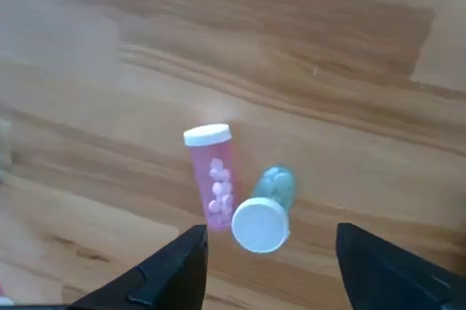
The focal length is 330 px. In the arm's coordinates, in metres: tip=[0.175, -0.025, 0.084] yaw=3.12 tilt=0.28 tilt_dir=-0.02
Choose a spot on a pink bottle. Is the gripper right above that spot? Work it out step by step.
Pink bottle: pixel (207, 138)
Spot straight below the gripper: (311, 157)
Error right in the picture ≈ -0.062 m
Error up in the picture ≈ 0.011 m
Picture right, in the arm's axes = (cos(yaw), sin(yaw)) = (cos(3.12), sin(3.12)) = (-1.000, 0.022)
Picture up, in the arm's axes = (-sin(yaw), cos(yaw)) = (-0.022, -1.000)
Move = error right × picture right + error up × picture up = -0.062 × (-1.000, 0.022) + 0.011 × (-0.022, -1.000) = (0.062, -0.012) m
Target = tip + move = (0.175, -0.025) + (0.062, -0.012) = (0.237, -0.037) m
Length of the move = √(0.062² + (-0.012)²) = 0.063 m
Lined up (within 0.02 m)? 0.063 ≥ 0.02, so no
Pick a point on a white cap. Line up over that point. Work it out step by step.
White cap: pixel (261, 219)
Spot straight below the gripper: (311, 157)
Error right in the picture ≈ -0.015 m
Error up in the picture ≈ -0.012 m
Picture right, in the arm's axes = (cos(yaw), sin(yaw)) = (cos(3.12), sin(3.12)) = (-1.000, 0.022)
Picture up, in the arm's axes = (-sin(yaw), cos(yaw)) = (-0.022, -1.000)
Move = error right × picture right + error up × picture up = -0.015 × (-1.000, 0.022) + (-0.012) × (-0.022, -1.000) = (0.015, 0.012) m
Target = tip + move = (0.175, -0.025) + (0.015, 0.012) = (0.190, -0.013) m
Length of the move = √(0.015² + 0.012²) = 0.019 m
Lined up already (within 0.02 m)? 0.019 < 0.02, so yes
